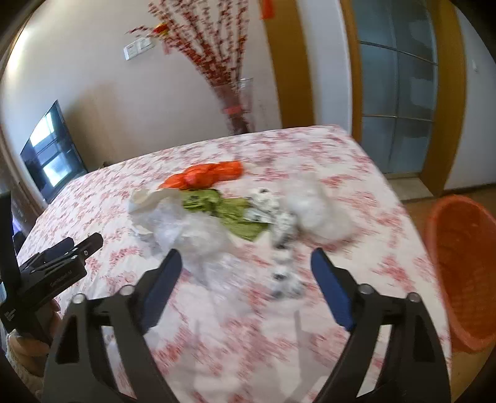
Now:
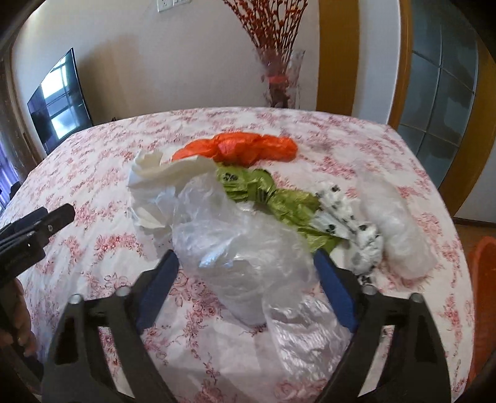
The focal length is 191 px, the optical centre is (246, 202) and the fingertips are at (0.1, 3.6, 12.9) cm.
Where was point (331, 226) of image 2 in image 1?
[258, 216]
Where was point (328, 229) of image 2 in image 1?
[256, 219]
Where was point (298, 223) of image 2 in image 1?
[236, 219]
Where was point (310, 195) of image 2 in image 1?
[244, 199]
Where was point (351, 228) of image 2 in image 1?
[272, 215]
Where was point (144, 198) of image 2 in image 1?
[139, 219]
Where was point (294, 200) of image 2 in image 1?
[234, 205]
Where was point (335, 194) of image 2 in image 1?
[263, 195]
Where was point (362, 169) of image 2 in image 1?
[296, 170]
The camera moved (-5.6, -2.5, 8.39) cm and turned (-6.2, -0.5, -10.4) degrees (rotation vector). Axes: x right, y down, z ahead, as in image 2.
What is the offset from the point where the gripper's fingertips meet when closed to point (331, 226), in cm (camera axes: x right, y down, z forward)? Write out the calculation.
Match in image 1: (258, 216)
Lens distortion: too large to triangulate
Estimated depth ≈ 14.6 cm
Right of the camera ≈ 7.0 cm
Down from the camera ≈ 2.0 cm
From the fingertips = (right, down, depth) - fingertips = (7.0, 2.0, 14.6) - (0.1, 3.6, 12.9) = (6.9, -1.6, 1.7) cm
Between the fingers? no
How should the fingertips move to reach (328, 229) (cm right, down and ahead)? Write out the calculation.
Match in image 1: (256, 219)
Lens distortion: too large to triangulate
Estimated depth ≈ 14.6 cm
Right of the camera ≈ 6.8 cm
Down from the camera ≈ 2.2 cm
From the fingertips = (right, down, depth) - fingertips = (6.8, 2.2, 14.6) - (0.1, 3.6, 12.9) = (6.7, -1.4, 1.7) cm
Between the fingers? no
